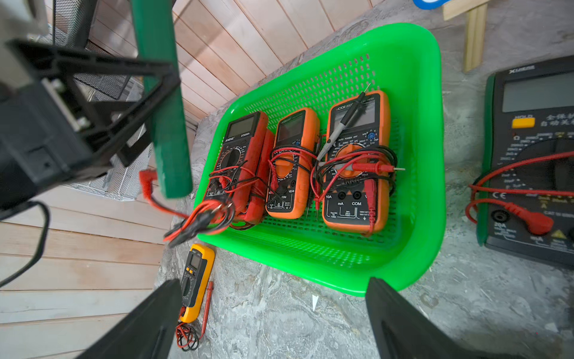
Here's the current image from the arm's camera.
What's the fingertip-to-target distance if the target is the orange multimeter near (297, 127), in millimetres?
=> 278 mm
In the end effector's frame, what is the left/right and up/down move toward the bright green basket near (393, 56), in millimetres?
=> right 137 mm / up 101 mm
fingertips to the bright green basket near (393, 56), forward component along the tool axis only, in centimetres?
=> 20.7 cm
